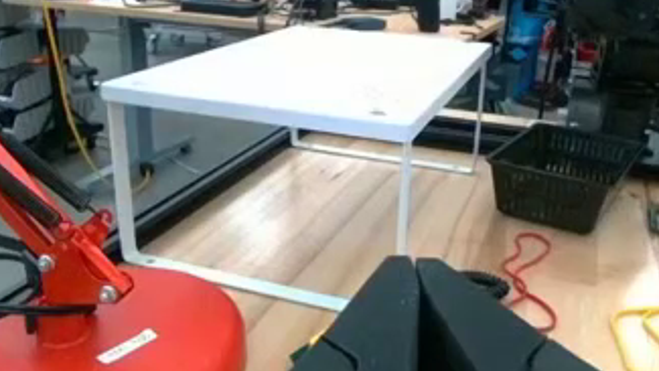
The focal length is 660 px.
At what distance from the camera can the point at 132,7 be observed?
2236 mm

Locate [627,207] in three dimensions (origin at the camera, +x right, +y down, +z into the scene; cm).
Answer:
(28.7, 2.1, 61.8)

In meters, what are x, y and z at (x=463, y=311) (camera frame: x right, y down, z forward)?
(0.017, 0.016, 0.083)

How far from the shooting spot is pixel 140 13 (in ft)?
7.136

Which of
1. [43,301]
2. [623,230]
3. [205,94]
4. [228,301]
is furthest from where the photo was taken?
[623,230]

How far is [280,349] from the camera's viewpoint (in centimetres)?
40.4

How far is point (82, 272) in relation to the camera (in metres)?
0.339

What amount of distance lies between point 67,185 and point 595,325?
339 millimetres

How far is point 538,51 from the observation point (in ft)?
10.919

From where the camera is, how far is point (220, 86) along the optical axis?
1.477 feet

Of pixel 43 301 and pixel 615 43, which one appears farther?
pixel 615 43

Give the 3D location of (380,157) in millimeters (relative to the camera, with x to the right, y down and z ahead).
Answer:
(57, -32, 736)

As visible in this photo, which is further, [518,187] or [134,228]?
[518,187]

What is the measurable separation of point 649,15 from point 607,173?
21.3cm

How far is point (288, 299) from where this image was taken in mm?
455

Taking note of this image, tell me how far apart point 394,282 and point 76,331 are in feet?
1.015

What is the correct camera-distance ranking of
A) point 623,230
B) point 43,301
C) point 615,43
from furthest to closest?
point 615,43
point 623,230
point 43,301

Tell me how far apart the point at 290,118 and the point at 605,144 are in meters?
0.431

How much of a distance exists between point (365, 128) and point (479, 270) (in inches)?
6.89

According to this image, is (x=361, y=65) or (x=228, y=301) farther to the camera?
(x=361, y=65)

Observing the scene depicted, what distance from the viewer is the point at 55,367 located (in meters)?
0.338

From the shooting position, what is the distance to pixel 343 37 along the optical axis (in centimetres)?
65.6

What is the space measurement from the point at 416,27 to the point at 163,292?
171.5 cm
